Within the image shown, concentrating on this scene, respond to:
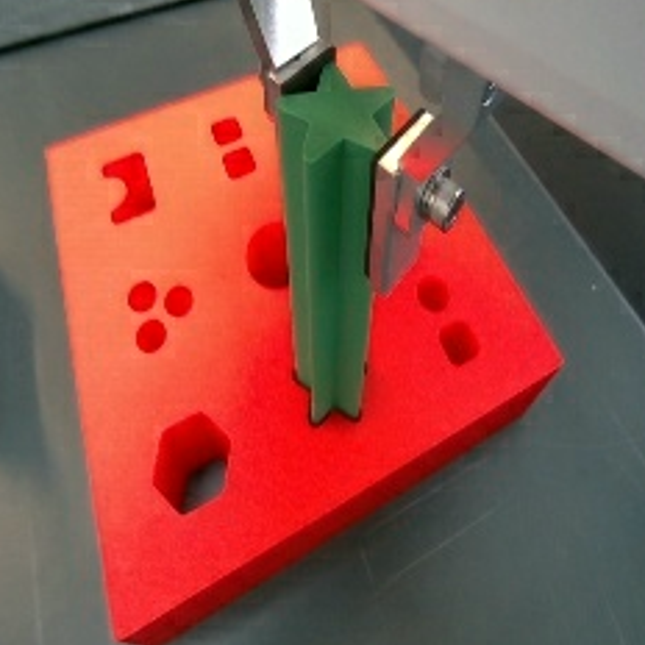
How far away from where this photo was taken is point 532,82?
0.225ft

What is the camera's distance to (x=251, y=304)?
0.764 feet

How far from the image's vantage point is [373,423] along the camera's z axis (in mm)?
209

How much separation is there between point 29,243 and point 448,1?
330 millimetres

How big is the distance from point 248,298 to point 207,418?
5.3 centimetres

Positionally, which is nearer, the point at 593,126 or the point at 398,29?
the point at 593,126

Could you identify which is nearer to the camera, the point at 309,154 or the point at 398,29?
the point at 309,154

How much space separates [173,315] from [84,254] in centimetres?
5.9

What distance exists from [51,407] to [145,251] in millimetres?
94

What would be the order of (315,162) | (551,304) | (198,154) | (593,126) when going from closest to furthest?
1. (593,126)
2. (315,162)
3. (198,154)
4. (551,304)

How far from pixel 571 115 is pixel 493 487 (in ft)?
0.698

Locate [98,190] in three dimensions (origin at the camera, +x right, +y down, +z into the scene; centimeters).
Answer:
(-13.6, -6.0, 26.2)

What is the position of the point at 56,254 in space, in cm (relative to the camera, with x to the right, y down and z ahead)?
(-18.8, -3.6, 30.4)

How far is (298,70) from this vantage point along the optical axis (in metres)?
0.130

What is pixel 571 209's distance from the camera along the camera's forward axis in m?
0.329

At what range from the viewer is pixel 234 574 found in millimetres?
186

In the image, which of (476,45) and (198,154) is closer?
(476,45)

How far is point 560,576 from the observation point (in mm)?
231

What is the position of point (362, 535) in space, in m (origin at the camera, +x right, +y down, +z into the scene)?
(0.022, 0.086, 0.236)

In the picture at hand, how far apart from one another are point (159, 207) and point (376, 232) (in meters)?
0.181

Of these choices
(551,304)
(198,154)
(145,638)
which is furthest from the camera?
(551,304)

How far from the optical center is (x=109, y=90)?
0.376m

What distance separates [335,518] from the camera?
205 millimetres
